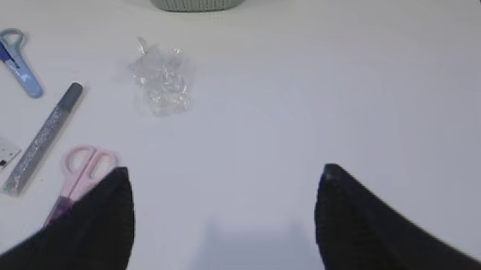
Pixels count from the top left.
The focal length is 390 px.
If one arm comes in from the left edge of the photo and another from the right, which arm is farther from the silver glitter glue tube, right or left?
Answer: right
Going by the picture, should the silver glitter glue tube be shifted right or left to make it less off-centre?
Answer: right
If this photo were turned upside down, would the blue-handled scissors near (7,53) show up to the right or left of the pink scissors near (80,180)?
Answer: right
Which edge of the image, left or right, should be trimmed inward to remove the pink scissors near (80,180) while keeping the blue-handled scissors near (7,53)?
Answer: right
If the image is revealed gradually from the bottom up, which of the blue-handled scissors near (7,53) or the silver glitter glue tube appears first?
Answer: the silver glitter glue tube
